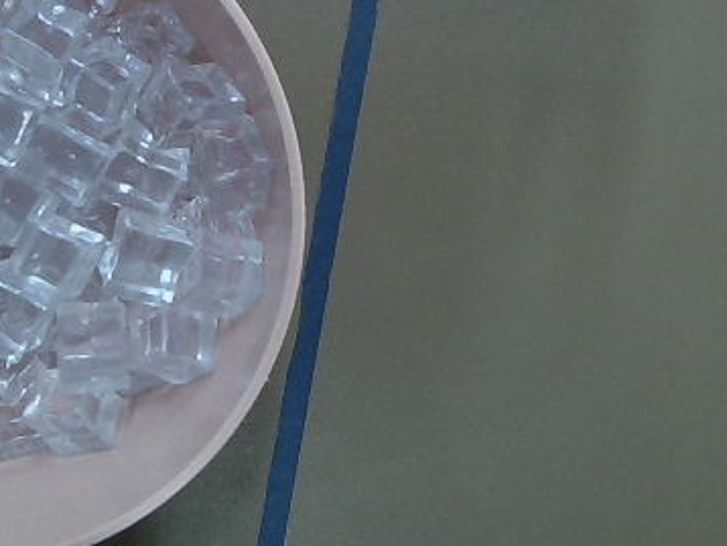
From this vantage point, how far off is pixel (646, 222)? Spell it out.
Answer: Thirty-six centimetres
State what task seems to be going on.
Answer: The robot or gripper may be about to scoop or pick up clear cubes from a bowl.
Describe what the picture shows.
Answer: A pale pink bowl holding clear cubes sits on a grayish-green surface beside a strip of blue tape.
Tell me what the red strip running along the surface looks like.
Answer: The strip is blue, not red.
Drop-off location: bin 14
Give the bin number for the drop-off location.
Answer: Bin 14
Estimate how far from the lens the pink bowl @ (285, 157) is. Spell it out.
Answer: Twenty-six centimetres
